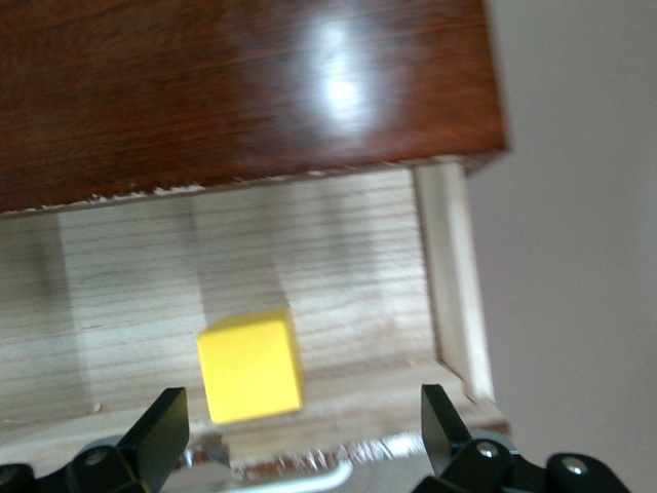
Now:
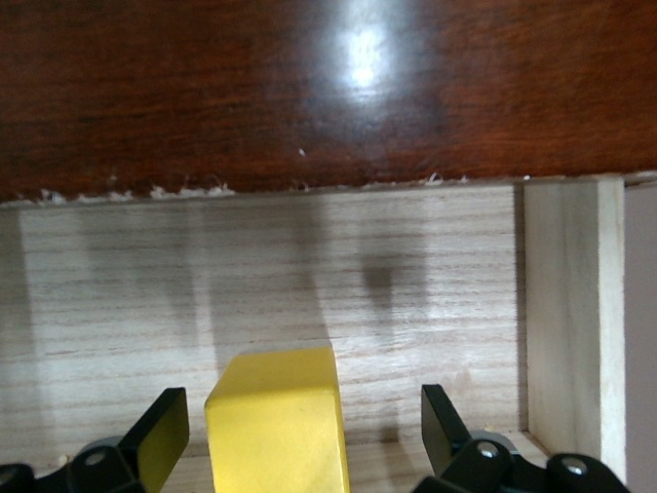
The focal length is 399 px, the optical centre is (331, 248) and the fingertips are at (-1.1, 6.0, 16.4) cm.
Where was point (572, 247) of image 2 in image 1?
[440, 216]
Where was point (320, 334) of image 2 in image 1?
[280, 298]
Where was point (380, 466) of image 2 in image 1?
[330, 391]
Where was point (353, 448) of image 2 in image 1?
[312, 383]
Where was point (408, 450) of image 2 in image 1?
[353, 382]
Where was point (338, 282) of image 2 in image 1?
[291, 260]
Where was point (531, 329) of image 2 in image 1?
[434, 283]
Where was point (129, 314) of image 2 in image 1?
[141, 294]
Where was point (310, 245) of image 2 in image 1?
[268, 234]
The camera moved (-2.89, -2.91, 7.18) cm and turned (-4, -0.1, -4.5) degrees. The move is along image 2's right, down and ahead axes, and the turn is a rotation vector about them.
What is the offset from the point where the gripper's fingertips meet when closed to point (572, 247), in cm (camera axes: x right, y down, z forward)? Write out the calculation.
Same point in image 1: (440, 216)
Lens distortion: small
Corrected for the turn = (440, 216) rotated by (4, 0.1, 4.5) degrees = (445, 197)
Shift in x = 445 - 572 = -127 px
Pixels from centre = 445 - 331 = 114 px
Depth = (focal length · move right - pixels from centre · move ahead) / shift = (399 · (-2.89) - 114 · 7.18) / (-127) = (-1153.11 - 818.52) / (-127) = -1971.63 / (-127) = 15.5 cm
Right of the camera = (x - centre x) · depth / focal length = (572 - 331) · 15.5 / 399 = 9.4 cm
Down from the camera = (y - centre y) · depth / focal length = (247 - 248) · 15.5 / 399 = 0.0 cm
From the fingertips = (right, down, depth) - fingertips = (9.4, 0.0, 15.5) - (-1.1, 6.0, 16.4) = (10.5, -6.0, -0.9) cm
Between the fingers? no
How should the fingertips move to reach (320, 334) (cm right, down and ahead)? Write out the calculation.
Same point in image 1: (280, 298)
Lens distortion: small
Corrected for the turn = (280, 298) rotated by (4, 0.1, 4.5) degrees = (278, 266)
Shift in y = 266 - 334 = -68 px
Pixels from centre = 266 - 248 = 18 px
Depth = (focal length · move down - pixels from centre · move ahead) / shift = (399 · (-2.91) - 18 · 7.18) / (-68) = (-1161.09 - 129.24) / (-68) = -1290.33 / (-68) = 19.0 cm
Right of the camera = (x - centre x) · depth / focal length = (320 - 331) · 19.0 / 399 = -0.5 cm
Down from the camera = (y - centre y) · depth / focal length = (334 - 248) · 19.0 / 399 = 4.1 cm
From the fingertips = (right, down, depth) - fingertips = (-0.5, 4.1, 19.0) - (-1.1, 6.0, 16.4) = (0.6, -1.9, 2.6) cm
Between the fingers? no
